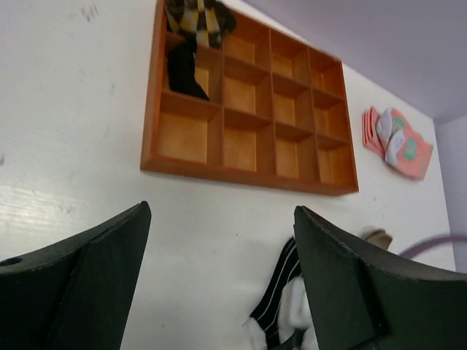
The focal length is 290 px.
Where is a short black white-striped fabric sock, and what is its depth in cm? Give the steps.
Position in the image: (287, 269)
Endpoints: (264, 332), (292, 237)
Size in the image = √((292 - 264)² + (332 - 237)²) = 99 px
True size ≈ 13.8 cm
Distance = focal length · true size / size in the image = 290 · 13.8 / 99 = 40.4 cm
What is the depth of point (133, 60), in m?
0.38
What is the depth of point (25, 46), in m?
0.32
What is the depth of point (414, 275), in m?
0.06
